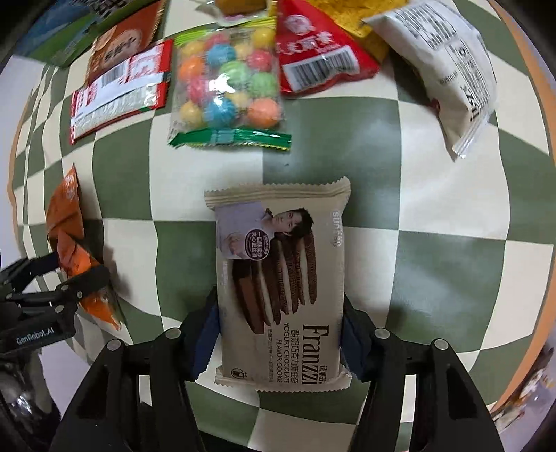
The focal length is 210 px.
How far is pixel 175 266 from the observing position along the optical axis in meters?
0.136

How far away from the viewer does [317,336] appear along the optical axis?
89 millimetres

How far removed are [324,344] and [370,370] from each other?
0.101ft

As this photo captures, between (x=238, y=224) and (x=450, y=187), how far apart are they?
0.380 ft

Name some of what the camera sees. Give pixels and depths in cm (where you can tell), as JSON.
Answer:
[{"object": "white packet", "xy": [448, 66]}, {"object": "red packet", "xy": [313, 59]}, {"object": "beige Franzzi chocolate cookie packet", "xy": [278, 264], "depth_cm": 9.2}]

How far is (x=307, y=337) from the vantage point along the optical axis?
9.0 cm

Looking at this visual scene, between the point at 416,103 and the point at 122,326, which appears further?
the point at 122,326

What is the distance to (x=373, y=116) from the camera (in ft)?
0.306

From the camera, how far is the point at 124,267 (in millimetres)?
148

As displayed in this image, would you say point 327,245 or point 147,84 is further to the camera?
point 147,84

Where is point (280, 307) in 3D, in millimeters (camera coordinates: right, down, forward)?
(2, 32, 91)

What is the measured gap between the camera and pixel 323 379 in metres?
0.089

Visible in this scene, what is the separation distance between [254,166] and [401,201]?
0.268 ft

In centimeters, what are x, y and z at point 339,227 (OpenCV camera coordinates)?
(2.7, -0.3, 9.1)

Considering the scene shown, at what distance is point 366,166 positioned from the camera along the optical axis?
10.1 centimetres

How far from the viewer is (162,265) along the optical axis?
5.47 inches

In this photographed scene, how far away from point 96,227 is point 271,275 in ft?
0.595

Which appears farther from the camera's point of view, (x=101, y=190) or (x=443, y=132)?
(x=101, y=190)
